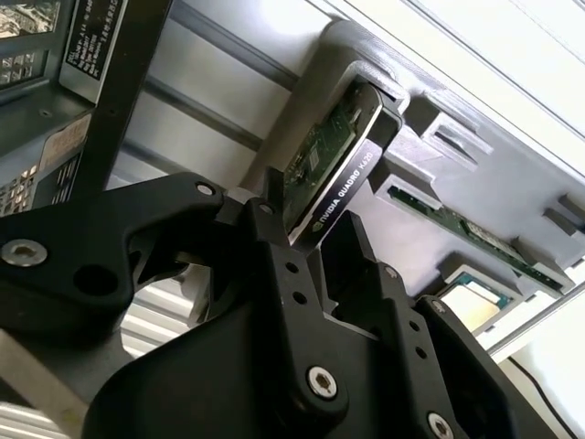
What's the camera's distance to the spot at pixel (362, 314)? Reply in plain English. Judging by eye, the spot at pixel (362, 314) is 0.107 metres from the camera.
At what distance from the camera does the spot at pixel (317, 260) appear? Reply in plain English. The range from the camera to the spot at pixel (317, 260) is 0.136 metres.
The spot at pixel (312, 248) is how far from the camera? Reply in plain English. The distance between the lens and the spot at pixel (312, 248) is 0.139 metres.
